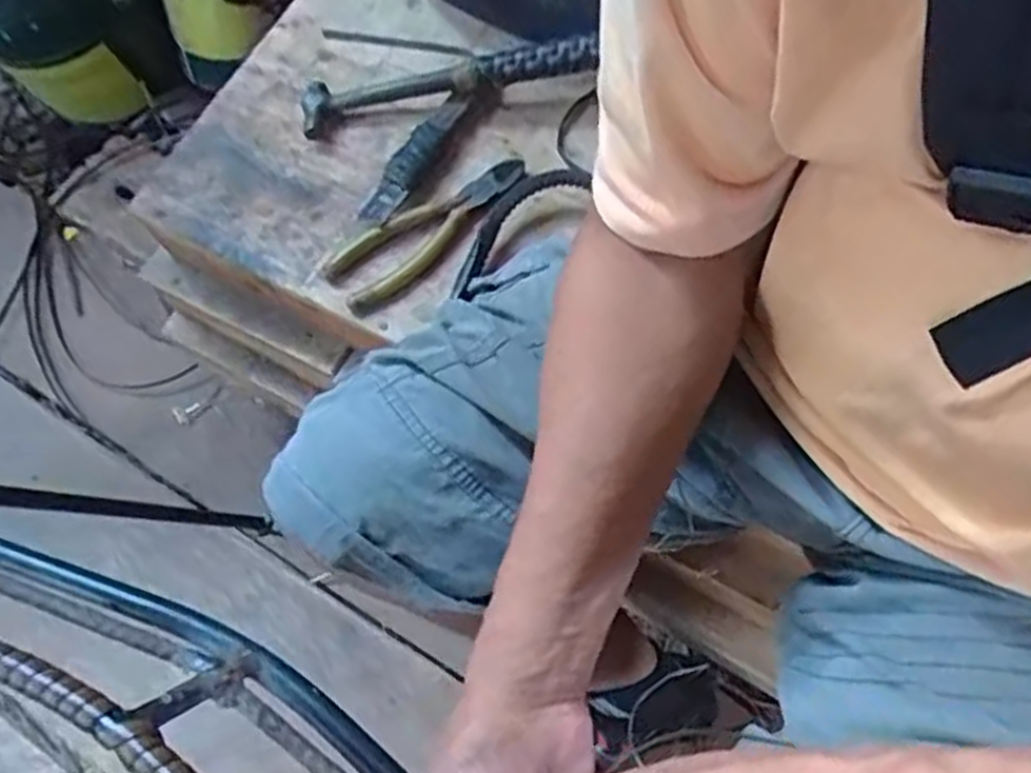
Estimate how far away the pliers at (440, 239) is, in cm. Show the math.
Edges: (348, 299), (526, 171)
True size parallel to the image plane: about 16.5 cm
Size in the image = sqrt((526 - 348)^2 + (299 - 171)^2) = 219 px
Focal length: about 820 px
Depth = focal length * true size / size in the image = 820 * 16.5 / 219 = 61.8 cm
